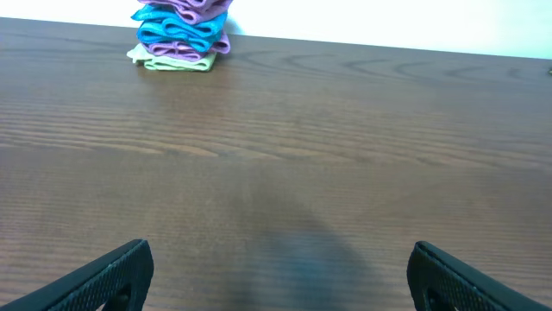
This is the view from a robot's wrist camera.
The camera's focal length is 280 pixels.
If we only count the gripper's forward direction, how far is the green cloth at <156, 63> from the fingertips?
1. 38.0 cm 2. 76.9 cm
1.
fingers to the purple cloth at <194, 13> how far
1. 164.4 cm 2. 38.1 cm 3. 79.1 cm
2.
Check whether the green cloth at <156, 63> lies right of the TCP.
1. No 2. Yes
1.
